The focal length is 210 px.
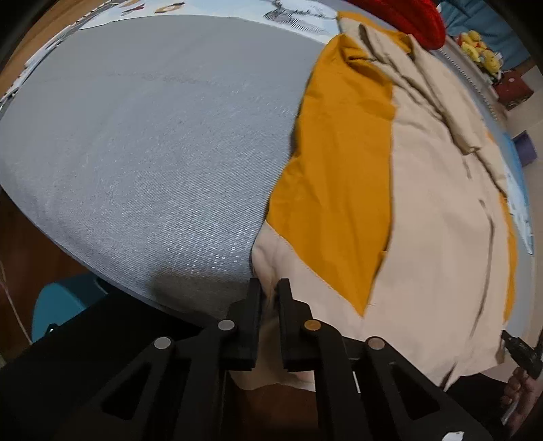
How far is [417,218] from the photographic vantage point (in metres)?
0.15

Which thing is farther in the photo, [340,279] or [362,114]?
[362,114]

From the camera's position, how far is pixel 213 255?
121 mm

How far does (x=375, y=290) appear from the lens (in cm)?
12.6

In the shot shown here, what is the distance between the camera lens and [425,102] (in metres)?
0.21

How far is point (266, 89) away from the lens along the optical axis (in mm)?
159

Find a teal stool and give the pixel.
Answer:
(64, 301)

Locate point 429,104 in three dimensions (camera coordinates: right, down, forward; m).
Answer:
(0.252, -0.199, 0.214)

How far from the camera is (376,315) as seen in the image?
0.12 meters

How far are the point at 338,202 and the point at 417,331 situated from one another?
0.13 m

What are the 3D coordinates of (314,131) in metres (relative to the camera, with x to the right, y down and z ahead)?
(0.032, -0.072, 0.139)

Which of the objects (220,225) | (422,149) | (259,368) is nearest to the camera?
(259,368)

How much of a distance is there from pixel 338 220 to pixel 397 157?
0.328 feet

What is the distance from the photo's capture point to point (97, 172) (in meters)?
0.12

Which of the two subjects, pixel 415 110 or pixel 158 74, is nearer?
pixel 158 74

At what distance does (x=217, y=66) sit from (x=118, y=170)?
0.454ft

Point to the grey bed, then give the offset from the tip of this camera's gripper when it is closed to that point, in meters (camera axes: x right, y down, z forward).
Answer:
(152, 152), offset (-0.086, -0.090, -0.003)

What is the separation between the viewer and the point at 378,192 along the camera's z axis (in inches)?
5.62

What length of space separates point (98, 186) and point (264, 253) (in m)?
0.13
